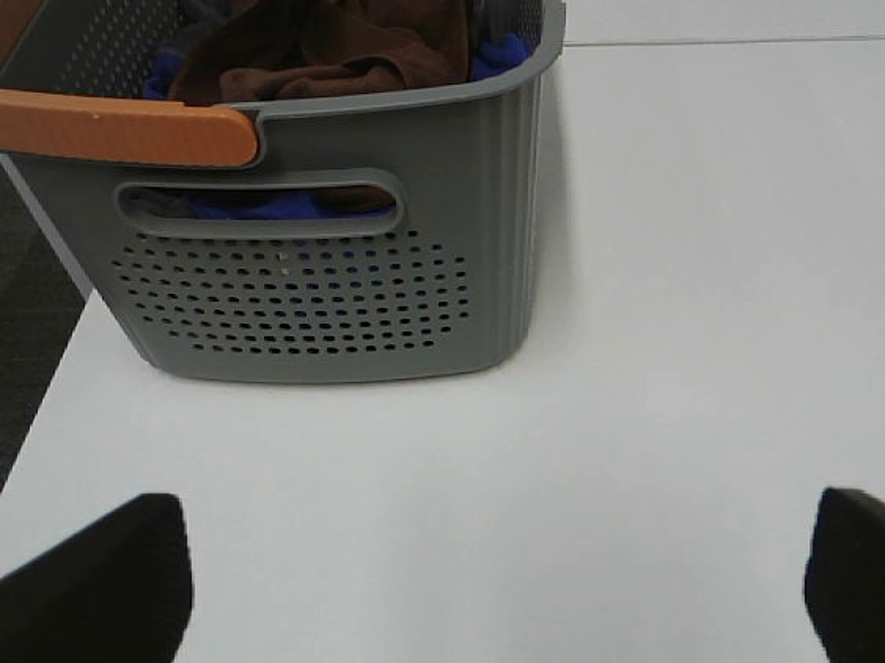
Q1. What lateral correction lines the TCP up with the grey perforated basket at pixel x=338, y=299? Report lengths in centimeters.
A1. 7.8 cm to the left or so.

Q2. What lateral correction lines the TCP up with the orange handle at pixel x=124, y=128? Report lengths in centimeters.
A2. 13.8 cm to the left or so.

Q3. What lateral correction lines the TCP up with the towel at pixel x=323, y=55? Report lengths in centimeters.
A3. 9.9 cm to the left or so.

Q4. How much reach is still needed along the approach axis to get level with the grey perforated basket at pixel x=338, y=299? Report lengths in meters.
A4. I'd say 0.274 m.

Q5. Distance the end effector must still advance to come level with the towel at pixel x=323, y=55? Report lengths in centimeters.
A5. Roughly 39.4 cm ahead of the tips.

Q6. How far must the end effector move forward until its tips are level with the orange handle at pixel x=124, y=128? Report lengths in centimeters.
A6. It's 20.4 cm.

